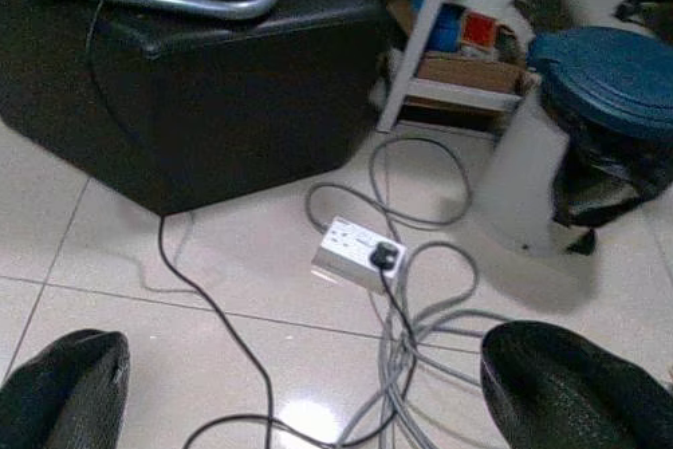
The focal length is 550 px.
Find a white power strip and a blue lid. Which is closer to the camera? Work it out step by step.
White power strip: pixel (346, 247), depth: about 91.4 cm
Blue lid: pixel (630, 83), depth: about 77.7 cm
Depths: 77.7 < 91.4
Closer: blue lid
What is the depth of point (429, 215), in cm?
103.2
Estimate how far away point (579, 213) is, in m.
0.869
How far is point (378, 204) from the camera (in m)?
1.033
